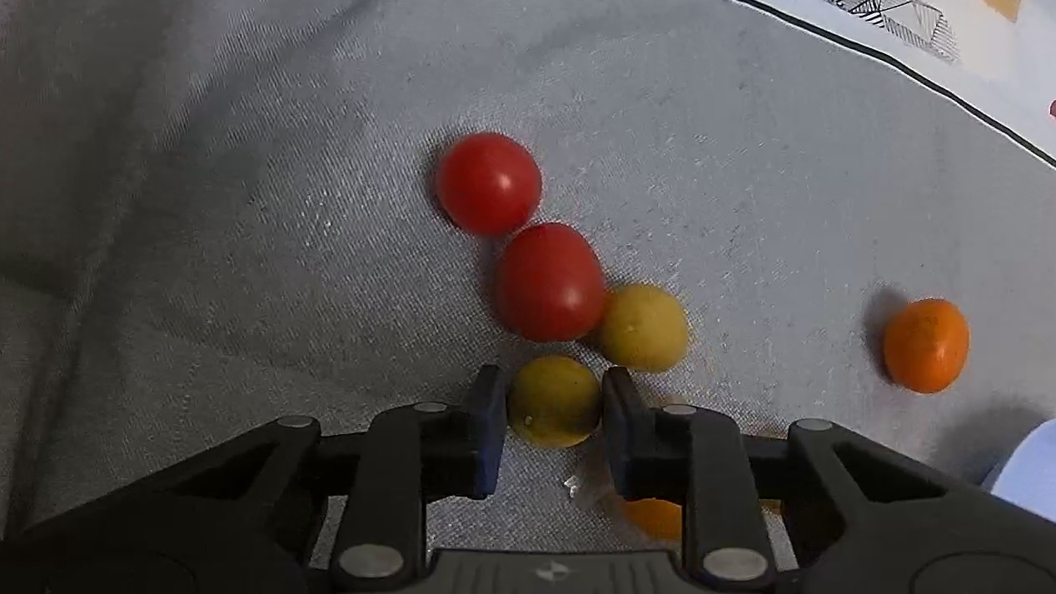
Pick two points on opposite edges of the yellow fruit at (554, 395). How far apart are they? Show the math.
Physical size ≈ 2.3 cm
Opposite edges: (554, 355), (554, 448)
Size in the image = 448 − 355 = 93 px
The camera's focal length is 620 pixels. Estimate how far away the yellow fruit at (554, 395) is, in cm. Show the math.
Depth = focal length × physical size ÷ size in the image = 620 × 2.3 ÷ 93 = 15.3 cm
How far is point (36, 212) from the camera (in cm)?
11.5
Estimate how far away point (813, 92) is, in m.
0.266
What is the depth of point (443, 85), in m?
0.205
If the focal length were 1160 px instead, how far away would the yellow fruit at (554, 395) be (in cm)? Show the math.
Depth = focal length × physical size ÷ size in the image = 1160 × 2.3 ÷ 93 = 28.7 cm
